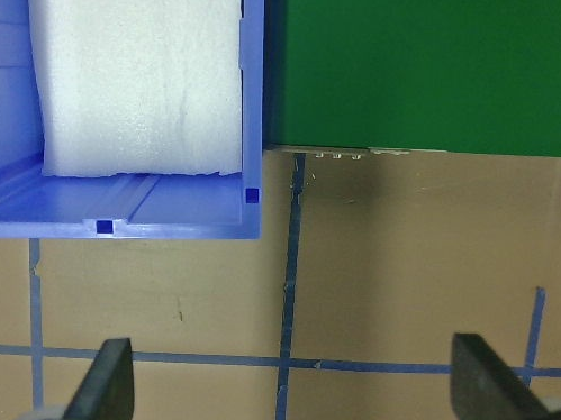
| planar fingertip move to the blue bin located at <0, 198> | Left: 7.5 in / up: 0.3 in |
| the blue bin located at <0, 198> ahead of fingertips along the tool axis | 8.5 in |
